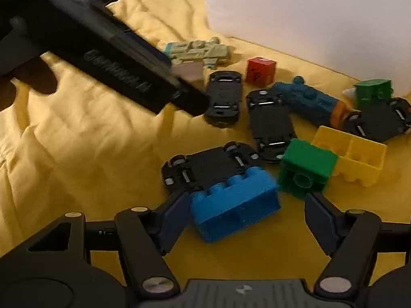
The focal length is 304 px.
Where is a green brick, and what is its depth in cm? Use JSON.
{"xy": [307, 168], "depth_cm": 17.2}
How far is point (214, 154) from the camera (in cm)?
19.8
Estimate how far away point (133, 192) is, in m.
0.192
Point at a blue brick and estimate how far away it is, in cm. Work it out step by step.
Position in the image: (235, 204)
Edge pixels: (194, 222), (277, 184)
Size in pixels = √((277 − 194)² + (222 − 184)²) = 91 px
Physical size ≈ 5.1 cm
Distance from the camera = focal length × physical size / size in pixels = 304 × 5.1 / 91 = 17.0 cm
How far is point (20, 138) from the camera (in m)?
0.217
